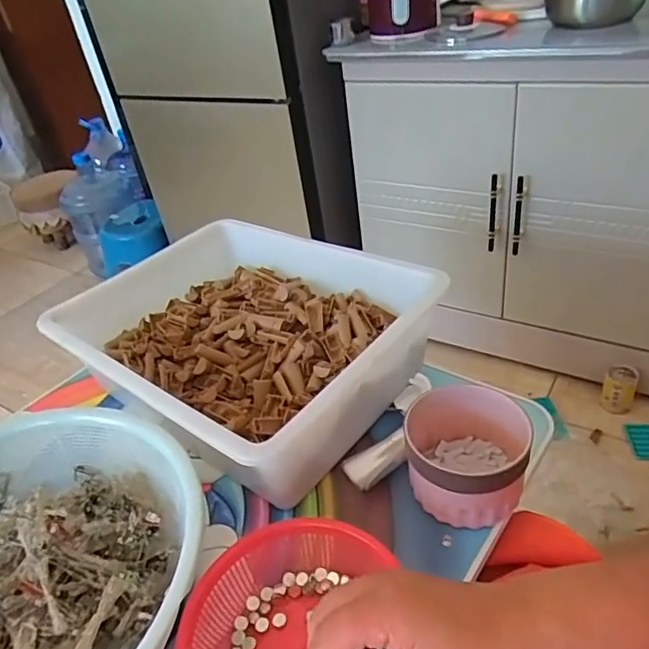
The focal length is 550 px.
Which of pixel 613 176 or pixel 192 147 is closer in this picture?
pixel 613 176

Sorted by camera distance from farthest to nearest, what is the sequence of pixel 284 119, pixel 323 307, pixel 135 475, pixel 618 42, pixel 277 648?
pixel 284 119
pixel 618 42
pixel 323 307
pixel 135 475
pixel 277 648

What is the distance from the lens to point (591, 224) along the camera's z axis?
1.05m

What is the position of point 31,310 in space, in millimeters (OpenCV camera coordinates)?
(-997, -47, 1875)

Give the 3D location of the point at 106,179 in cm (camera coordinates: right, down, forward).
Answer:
(-75.7, -50.2, 190.7)

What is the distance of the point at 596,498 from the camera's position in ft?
3.17

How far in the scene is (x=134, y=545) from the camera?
1.577ft

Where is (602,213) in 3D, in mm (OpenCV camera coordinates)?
(525, -210, 1035)

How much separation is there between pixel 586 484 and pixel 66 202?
68.11 inches

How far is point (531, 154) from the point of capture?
1036 mm

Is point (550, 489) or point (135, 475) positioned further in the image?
point (550, 489)

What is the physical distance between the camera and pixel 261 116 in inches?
46.68

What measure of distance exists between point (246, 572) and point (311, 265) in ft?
1.29

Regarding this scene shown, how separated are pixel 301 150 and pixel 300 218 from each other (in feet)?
0.59

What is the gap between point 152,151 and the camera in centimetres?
138.4

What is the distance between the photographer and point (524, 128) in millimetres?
1021

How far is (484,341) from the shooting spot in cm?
135.9

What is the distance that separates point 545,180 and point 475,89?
8.60 inches

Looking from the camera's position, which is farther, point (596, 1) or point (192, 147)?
point (192, 147)

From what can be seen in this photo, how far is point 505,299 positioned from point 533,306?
6.3cm

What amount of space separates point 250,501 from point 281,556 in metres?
0.09

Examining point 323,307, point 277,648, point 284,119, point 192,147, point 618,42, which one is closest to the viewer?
point 277,648

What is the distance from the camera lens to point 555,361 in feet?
4.22
